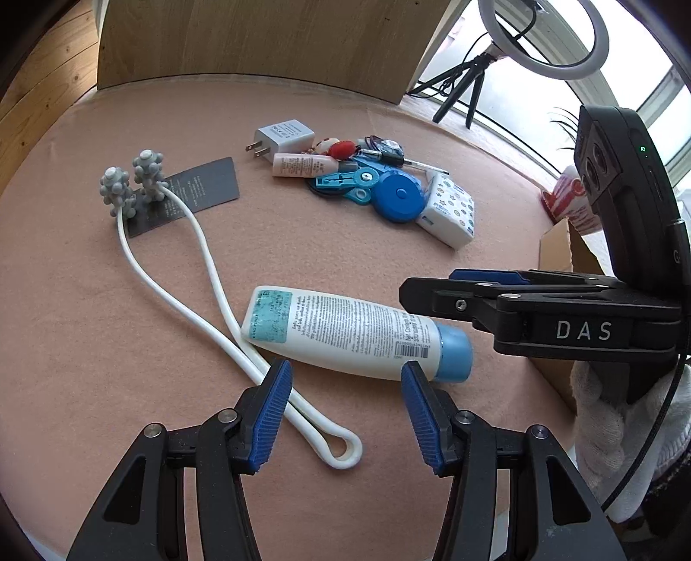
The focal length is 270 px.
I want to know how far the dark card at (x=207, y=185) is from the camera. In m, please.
0.177 m

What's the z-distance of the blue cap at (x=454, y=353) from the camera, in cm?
15.4 cm

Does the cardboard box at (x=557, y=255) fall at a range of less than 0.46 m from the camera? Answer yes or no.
yes

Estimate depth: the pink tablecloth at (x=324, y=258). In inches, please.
7.4 in

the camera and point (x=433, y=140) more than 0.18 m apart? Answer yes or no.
yes

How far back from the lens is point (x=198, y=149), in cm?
19.2 cm

